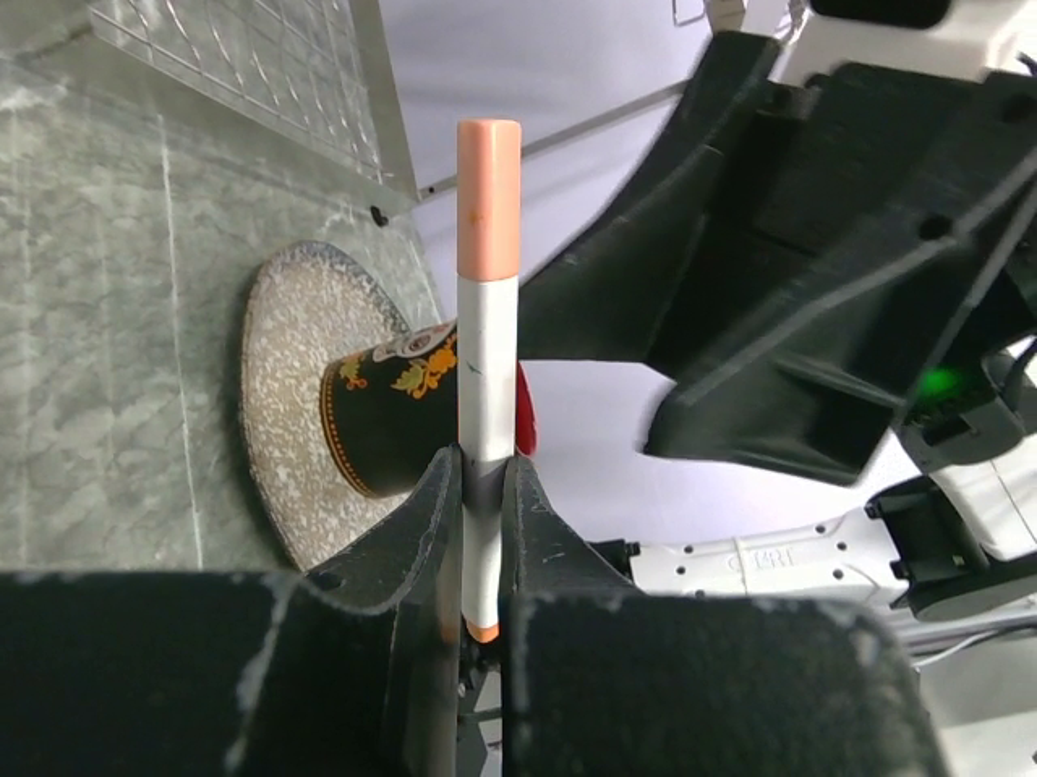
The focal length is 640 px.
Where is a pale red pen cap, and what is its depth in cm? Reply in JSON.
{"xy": [488, 141], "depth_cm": 11.1}
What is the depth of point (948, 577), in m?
0.436
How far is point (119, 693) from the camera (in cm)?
3.1
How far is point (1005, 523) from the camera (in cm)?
38.7
